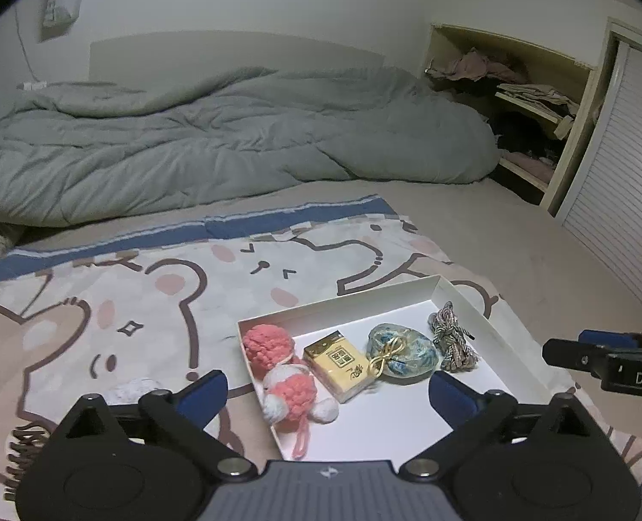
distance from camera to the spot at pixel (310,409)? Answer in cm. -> About 29.4cm from the camera.
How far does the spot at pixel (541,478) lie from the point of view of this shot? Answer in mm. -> The spot at pixel (541,478) sits about 41mm away.
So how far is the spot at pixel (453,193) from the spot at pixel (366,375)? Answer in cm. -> Straight line: 76.6cm.
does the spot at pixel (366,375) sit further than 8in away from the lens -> Yes
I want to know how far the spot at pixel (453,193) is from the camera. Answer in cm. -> That's 91.4cm.
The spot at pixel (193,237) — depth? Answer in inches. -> 20.8in or so.
